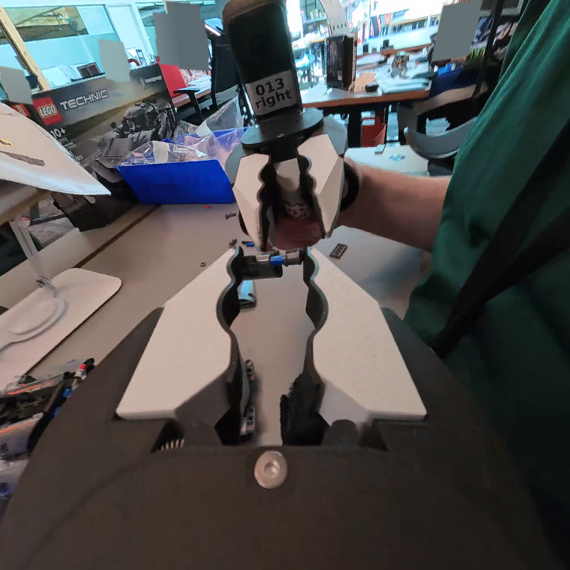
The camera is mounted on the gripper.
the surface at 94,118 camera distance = 0.56 m
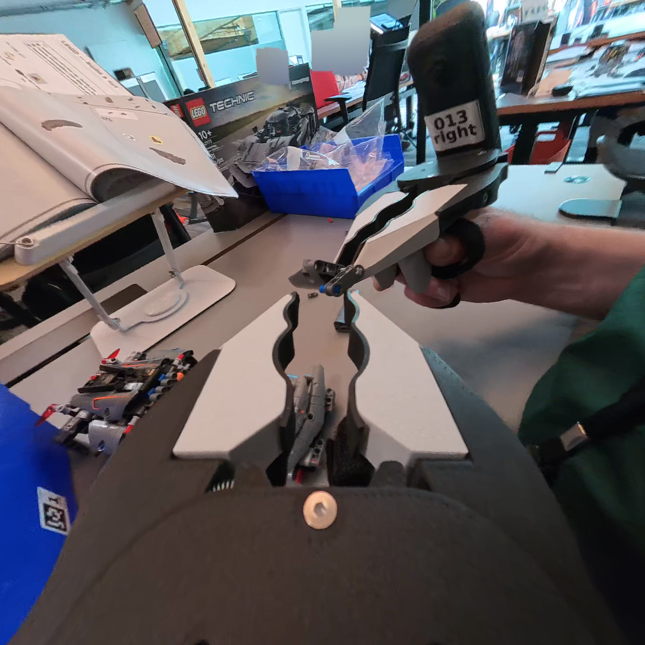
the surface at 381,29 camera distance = 2.38 m
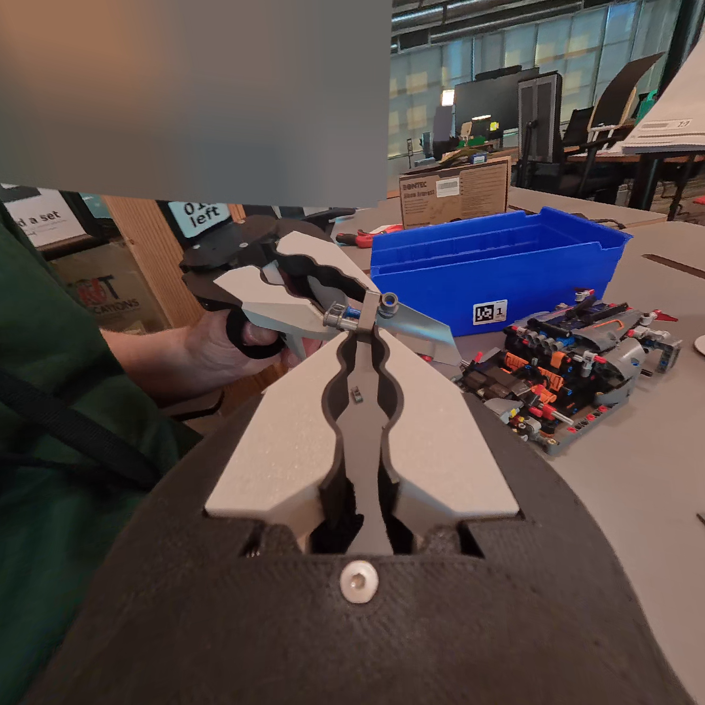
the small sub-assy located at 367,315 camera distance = 0.15 m
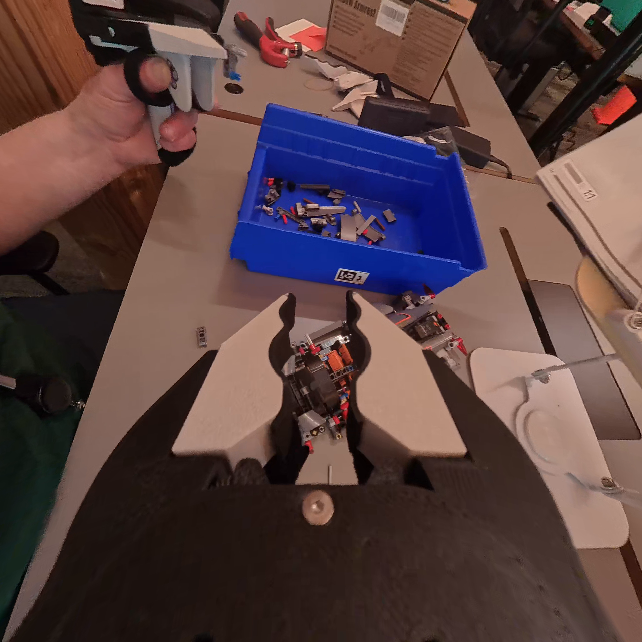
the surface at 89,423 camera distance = 0.26 m
